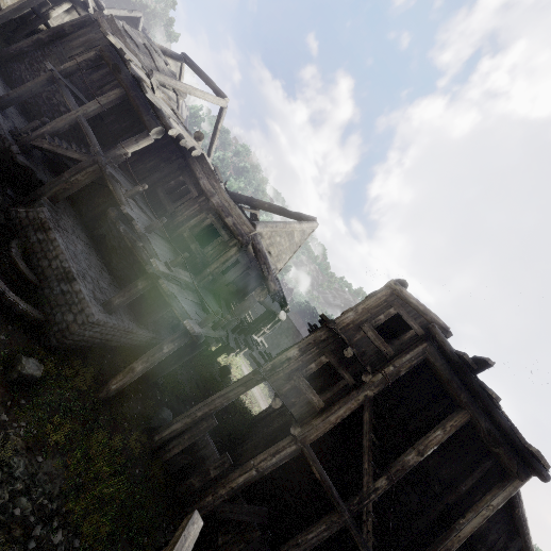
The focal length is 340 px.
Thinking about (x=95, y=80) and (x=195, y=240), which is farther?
(x=95, y=80)

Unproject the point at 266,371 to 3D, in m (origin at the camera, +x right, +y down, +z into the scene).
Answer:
(-0.30, 3.10, 11.05)

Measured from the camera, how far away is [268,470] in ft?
33.9

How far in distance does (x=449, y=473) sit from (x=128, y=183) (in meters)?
15.9

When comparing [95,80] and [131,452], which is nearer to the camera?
[131,452]

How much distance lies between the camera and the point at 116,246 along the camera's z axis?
13641 mm

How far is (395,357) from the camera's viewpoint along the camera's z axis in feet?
36.8

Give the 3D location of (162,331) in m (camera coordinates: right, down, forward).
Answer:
(-4.92, 2.41, 14.79)

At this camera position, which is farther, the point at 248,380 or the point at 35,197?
the point at 35,197

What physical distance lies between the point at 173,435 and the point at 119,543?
296 cm

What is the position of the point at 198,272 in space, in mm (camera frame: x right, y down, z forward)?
(-2987, -112, 13146)

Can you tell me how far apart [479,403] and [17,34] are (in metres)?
29.5

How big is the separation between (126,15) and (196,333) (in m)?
30.2

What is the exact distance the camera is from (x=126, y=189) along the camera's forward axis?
11.8 m

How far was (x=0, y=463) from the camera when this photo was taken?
6970 mm

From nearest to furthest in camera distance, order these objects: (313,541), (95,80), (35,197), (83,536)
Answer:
1. (83,536)
2. (313,541)
3. (35,197)
4. (95,80)

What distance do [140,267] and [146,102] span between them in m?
6.21

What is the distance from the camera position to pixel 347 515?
999 cm

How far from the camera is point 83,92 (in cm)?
1550

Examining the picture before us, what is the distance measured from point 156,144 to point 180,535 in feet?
47.0

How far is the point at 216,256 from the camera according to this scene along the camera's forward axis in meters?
13.2

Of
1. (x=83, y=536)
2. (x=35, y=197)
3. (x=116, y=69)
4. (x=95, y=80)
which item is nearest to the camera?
(x=83, y=536)

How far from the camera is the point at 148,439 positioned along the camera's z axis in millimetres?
10650
